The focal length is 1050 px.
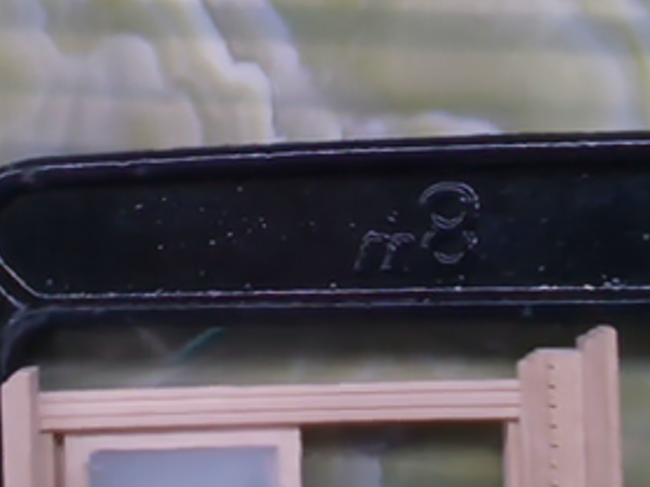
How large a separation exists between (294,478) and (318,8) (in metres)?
0.121

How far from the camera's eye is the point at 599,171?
0.852ft

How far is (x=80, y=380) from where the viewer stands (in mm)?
277

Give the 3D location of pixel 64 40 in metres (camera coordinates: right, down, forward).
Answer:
(-0.070, -0.054, 0.279)

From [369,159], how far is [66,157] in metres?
0.078

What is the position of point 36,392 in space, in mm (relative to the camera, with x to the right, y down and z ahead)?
(-70, 36, 254)

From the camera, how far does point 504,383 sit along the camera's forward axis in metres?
0.259

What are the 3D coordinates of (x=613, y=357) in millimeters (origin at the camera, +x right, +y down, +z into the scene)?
(66, 26, 247)

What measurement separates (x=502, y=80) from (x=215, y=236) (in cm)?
8.4

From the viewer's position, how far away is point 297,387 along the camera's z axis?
25.8cm

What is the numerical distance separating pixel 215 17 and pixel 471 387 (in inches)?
4.57

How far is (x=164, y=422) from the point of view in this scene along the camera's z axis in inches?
10.11

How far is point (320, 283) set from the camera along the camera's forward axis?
263 millimetres

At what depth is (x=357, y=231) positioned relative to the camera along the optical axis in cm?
26.3

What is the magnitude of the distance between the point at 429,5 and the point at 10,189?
0.388 ft

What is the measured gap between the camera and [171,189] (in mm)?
267

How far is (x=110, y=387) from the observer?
10.92 inches
